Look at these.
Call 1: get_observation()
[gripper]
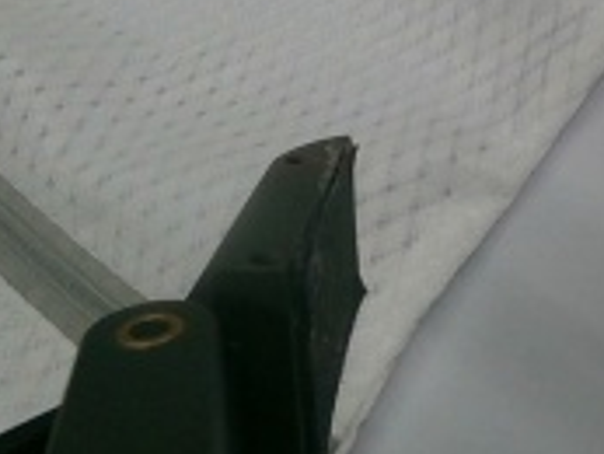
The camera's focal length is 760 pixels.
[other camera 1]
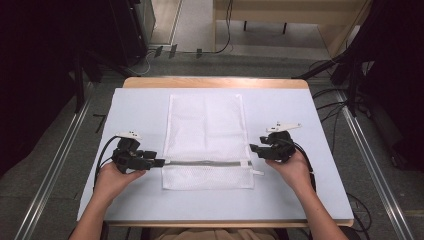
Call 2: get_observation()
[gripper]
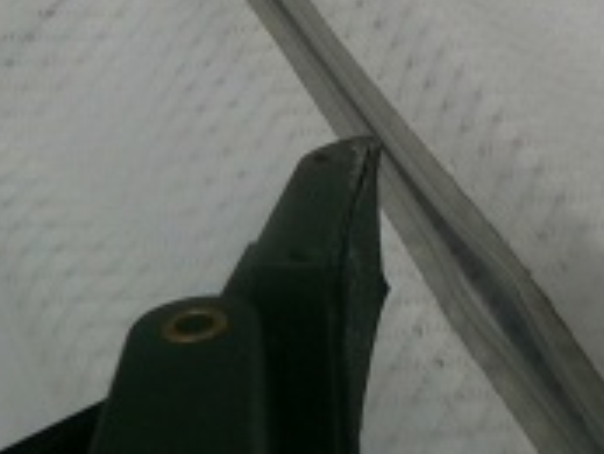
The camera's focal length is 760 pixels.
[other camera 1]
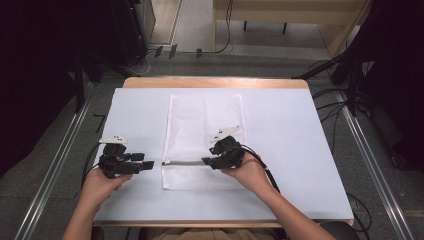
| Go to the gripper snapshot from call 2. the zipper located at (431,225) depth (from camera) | 15.5cm |
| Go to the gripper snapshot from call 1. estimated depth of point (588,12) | 16.6cm |
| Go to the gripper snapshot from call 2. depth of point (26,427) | 17.1cm |
